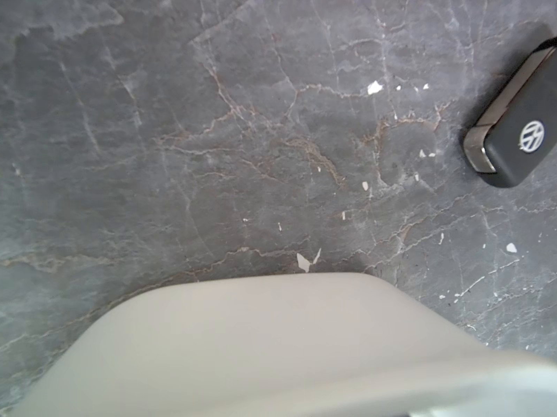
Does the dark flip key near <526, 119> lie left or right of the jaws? Right.
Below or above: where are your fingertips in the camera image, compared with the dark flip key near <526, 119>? Below.
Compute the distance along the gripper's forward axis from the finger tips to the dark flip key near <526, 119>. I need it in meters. About 0.037 m.
